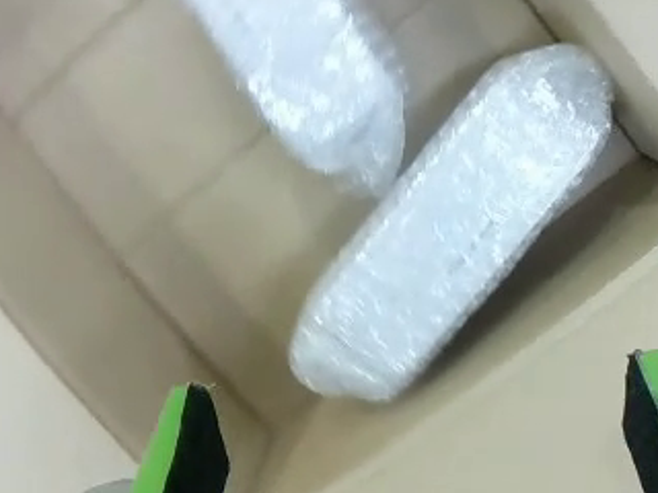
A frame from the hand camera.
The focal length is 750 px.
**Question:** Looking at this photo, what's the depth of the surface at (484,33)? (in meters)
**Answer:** 0.334

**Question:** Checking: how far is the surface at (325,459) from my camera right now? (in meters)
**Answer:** 0.331

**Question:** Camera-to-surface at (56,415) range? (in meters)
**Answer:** 0.301

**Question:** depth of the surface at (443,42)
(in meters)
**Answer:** 0.338

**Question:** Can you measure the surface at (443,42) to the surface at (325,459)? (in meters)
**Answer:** 0.201

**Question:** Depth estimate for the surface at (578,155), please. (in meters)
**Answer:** 0.272

